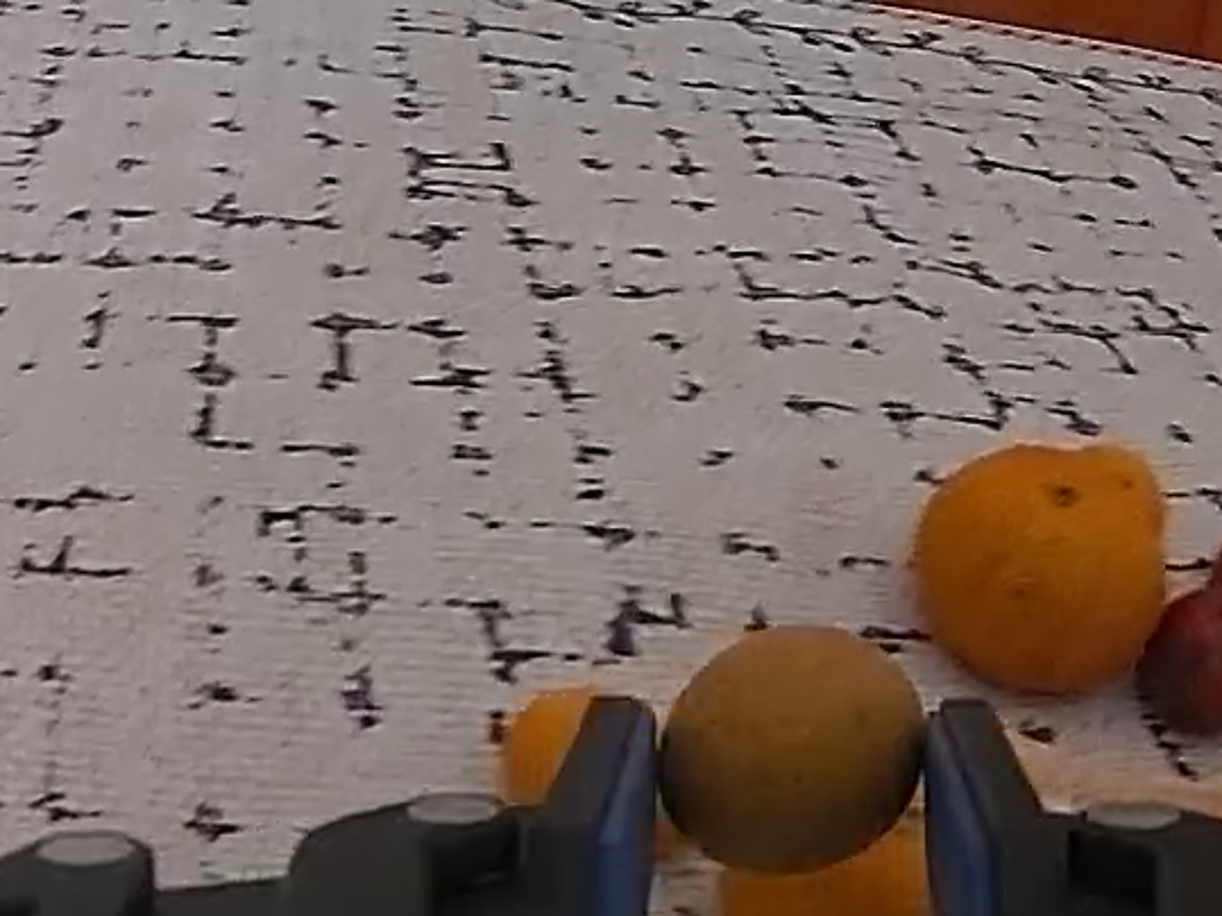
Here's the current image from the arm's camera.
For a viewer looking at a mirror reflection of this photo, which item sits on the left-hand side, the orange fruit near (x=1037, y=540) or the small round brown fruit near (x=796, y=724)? the orange fruit
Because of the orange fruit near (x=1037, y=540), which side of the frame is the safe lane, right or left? left
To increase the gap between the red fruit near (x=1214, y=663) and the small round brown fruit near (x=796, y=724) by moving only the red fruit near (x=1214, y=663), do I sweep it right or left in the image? right
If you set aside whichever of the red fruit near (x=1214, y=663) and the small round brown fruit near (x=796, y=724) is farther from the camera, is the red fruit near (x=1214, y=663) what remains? no
